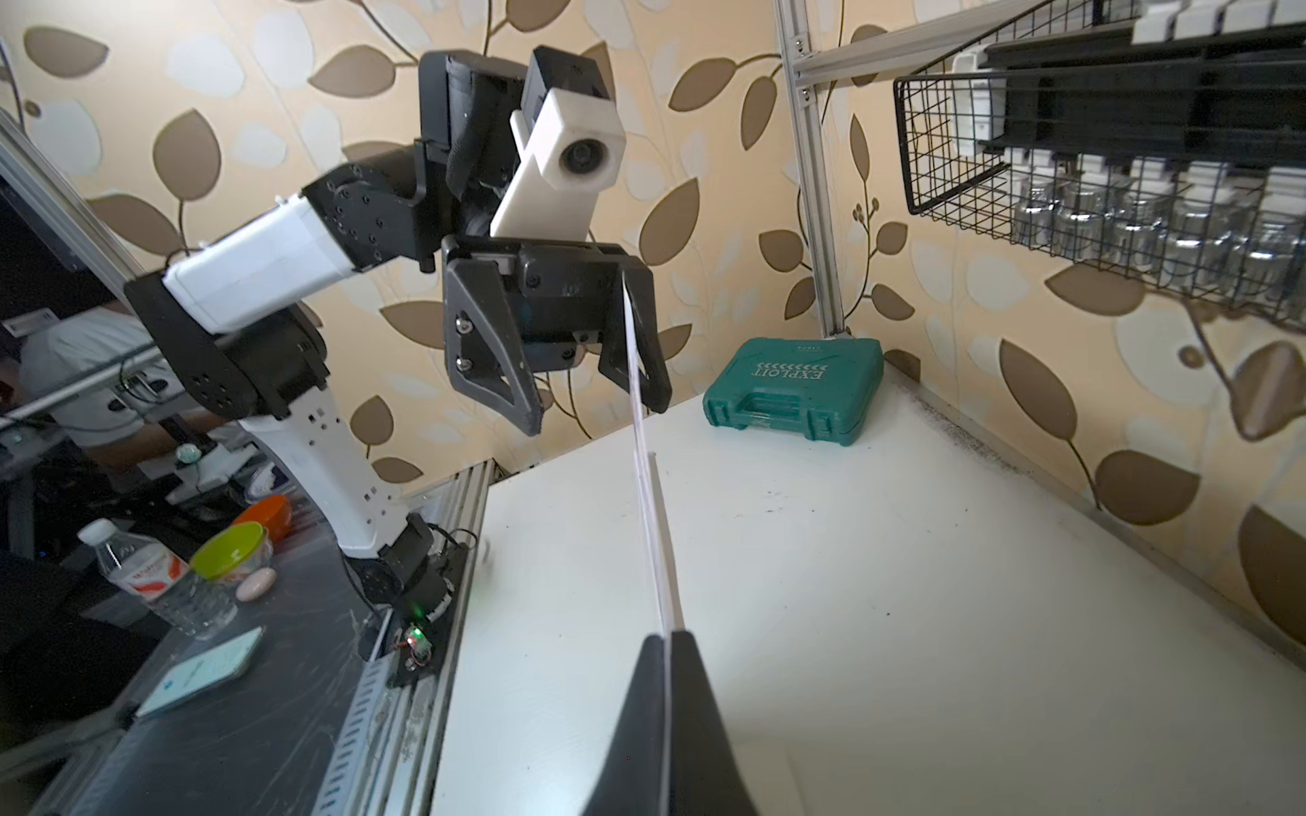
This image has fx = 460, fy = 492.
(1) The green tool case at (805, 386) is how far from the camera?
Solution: The camera is 68.0cm from the green tool case at (805, 386).
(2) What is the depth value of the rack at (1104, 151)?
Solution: Maybe 19.6cm.
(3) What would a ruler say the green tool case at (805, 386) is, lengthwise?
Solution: I'd guess 23.8cm.
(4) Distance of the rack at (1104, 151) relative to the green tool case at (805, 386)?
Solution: That's roughly 49.1cm.
